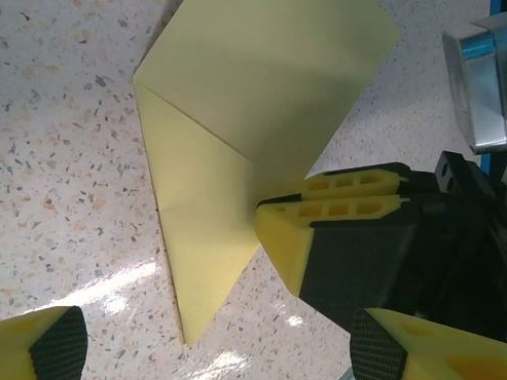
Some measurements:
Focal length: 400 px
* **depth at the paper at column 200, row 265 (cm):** 20.0
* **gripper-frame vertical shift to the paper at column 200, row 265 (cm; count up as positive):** -5.6
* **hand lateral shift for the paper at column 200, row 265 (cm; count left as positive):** +0.9
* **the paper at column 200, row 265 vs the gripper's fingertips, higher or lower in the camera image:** higher
